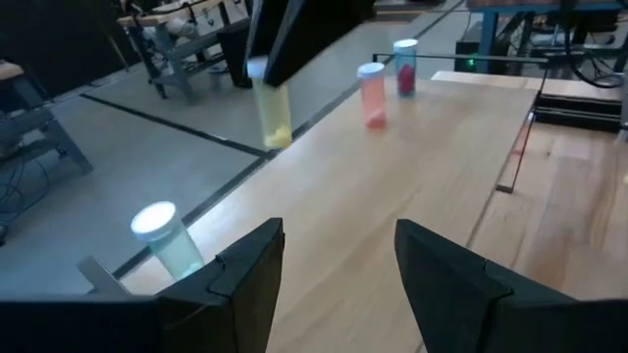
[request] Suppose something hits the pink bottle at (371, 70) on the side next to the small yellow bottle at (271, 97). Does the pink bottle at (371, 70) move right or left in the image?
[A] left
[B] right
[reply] [B] right
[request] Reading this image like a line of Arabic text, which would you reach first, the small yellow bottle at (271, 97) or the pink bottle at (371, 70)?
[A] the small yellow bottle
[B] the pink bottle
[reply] [B] the pink bottle
